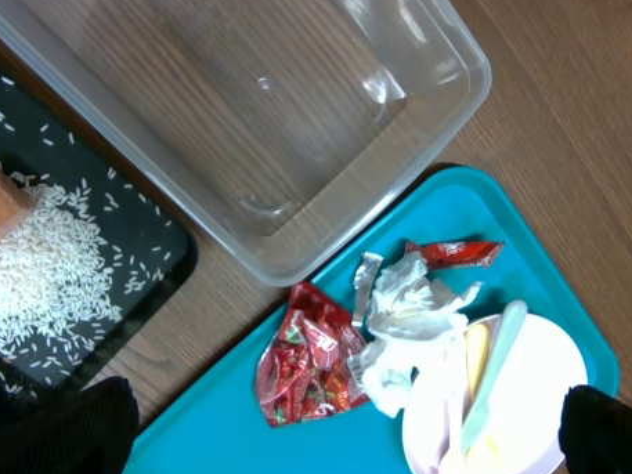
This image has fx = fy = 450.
Depth to the spot at pixel (181, 155), please. Reply in plain English. Answer: Around 32.8 cm.
quick check: the spot at pixel (215, 444) or the spot at pixel (53, 119) closer to cam? Reply in plain English. Answer: Closer: the spot at pixel (53, 119)
From the camera's point of view, is the spot at pixel (458, 38) or the spot at pixel (401, 98) farther away? Reply in plain English. Answer: That would be the spot at pixel (401, 98).
What depth would a depth sensor at the camera report for the spot at pixel (6, 339)? Reply in plain English. Answer: The camera is 32.0 cm from the spot at pixel (6, 339).
How far is the spot at pixel (192, 154) from me, looking through this camera? Reply in plain English. Answer: Roughly 32.9 cm from the viewpoint.
What's the as-the-crow-flies distance from the spot at pixel (458, 38) to the spot at pixel (401, 98)? Reply in plain English. Answer: Around 9.4 cm, point to point.
The spot at pixel (6, 339) to the spot at pixel (53, 119), how far? Reply in plain English. Answer: 15.3 cm
Between the spot at pixel (192, 154) and the spot at pixel (181, 155), what's the distance? Reply in plain English. Answer: About 0.8 cm apart.
